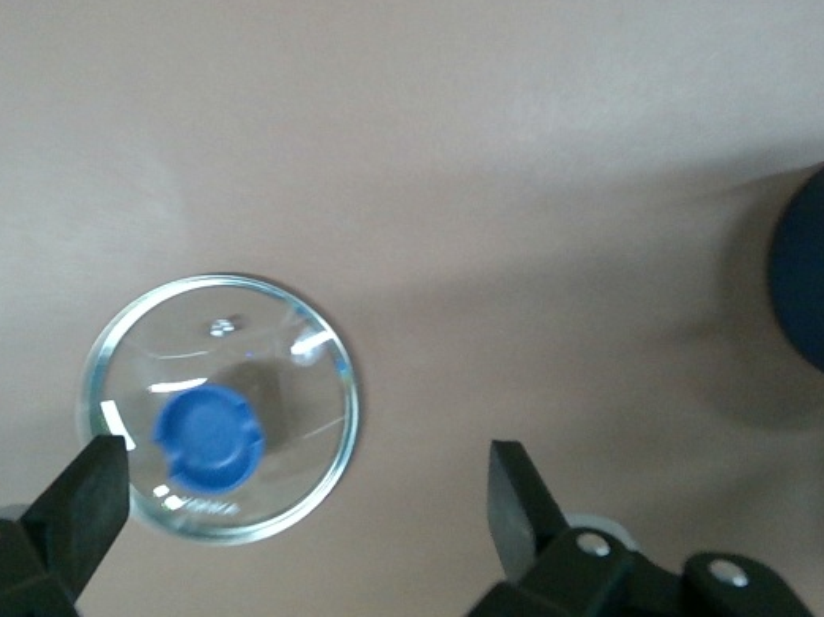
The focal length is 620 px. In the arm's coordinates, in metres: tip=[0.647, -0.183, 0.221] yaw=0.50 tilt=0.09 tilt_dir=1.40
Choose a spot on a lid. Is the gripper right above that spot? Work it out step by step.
Lid: at (228, 467)
Going straight down, the gripper lands at: (313, 336)
Error right in the image ≈ -0.048 m
Error up in the image ≈ -0.064 m
Image right, in the arm's axes = (cos(yaw), sin(yaw)) = (cos(0.50), sin(0.50)) = (0.878, 0.479)
Image up, in the arm's axes = (-sin(yaw), cos(yaw)) = (-0.479, 0.878)
Move = error right * image right + error up * image up = -0.048 * (0.878, 0.479) + (-0.064) * (-0.479, 0.878) = (-0.011, -0.079) m
Target = tip + move = (0.647, -0.183) + (-0.011, -0.079) = (0.636, -0.262) m
Distance to move = sqrt((-0.011)^2 + (-0.079)^2) = 0.080 m
Lined up (within 0.02 m)? 0.080 >= 0.02, so no
